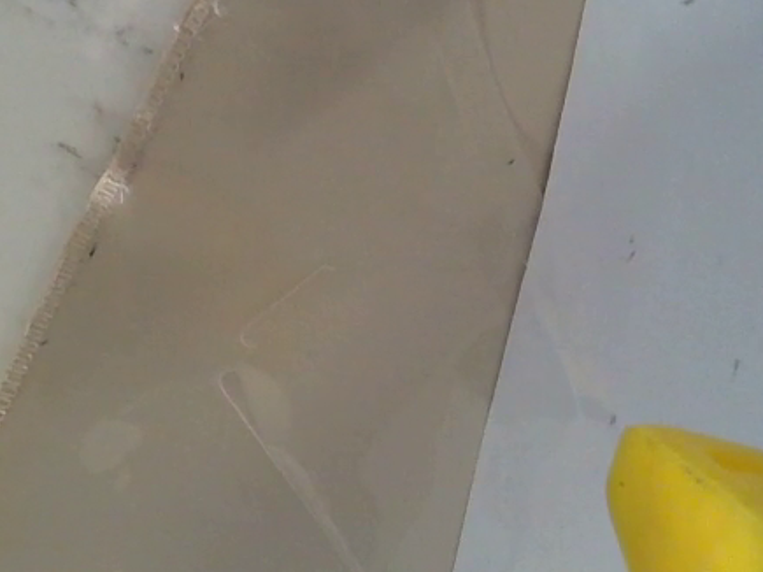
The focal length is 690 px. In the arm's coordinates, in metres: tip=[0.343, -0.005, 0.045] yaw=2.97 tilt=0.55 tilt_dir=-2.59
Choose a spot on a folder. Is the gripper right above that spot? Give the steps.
Folder: at (327, 265)
Spot straight below the gripper: (218, 375)
Error right in the image ≈ 0.022 m
Error up in the image ≈ 0.020 m
Image right, in the arm's axes = (cos(yaw), sin(yaw)) = (cos(2.97), sin(2.97)) = (-0.985, 0.171)
Image up, in the arm's axes = (-sin(yaw), cos(yaw)) = (-0.171, -0.985)
Move = error right · image right + error up · image up = 0.022 · (-0.985, 0.171) + 0.020 · (-0.171, -0.985) = (-0.025, -0.016) m
New position = tip + move = (0.343, -0.005) + (-0.025, -0.016) = (0.318, -0.021) m
Distance to move = √((-0.025)² + (-0.016)²) = 0.030 m
Lined up (within 0.02 m)? 0.030 ≥ 0.02, so no
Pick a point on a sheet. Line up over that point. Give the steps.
Sheet: at (728, 174)
Spot straight below the gripper: (218, 375)
Error right in the image ≈ 0.133 m
Error up in the image ≈ 0.035 m
Image right, in the arm's axes = (cos(yaw), sin(yaw)) = (cos(2.97), sin(2.97)) = (-0.985, 0.171)
Image up, in the arm's axes = (-sin(yaw), cos(yaw)) = (-0.171, -0.985)
Move = error right · image right + error up · image up = 0.133 · (-0.985, 0.171) + 0.035 · (-0.171, -0.985) = (-0.137, -0.012) m
New position = tip + move = (0.343, -0.005) + (-0.137, -0.012) = (0.206, -0.017) m
Distance to move = √((-0.137)² + (-0.012)²) = 0.138 m
Already lined up (within 0.02 m)? 0.138 ≥ 0.02, so no
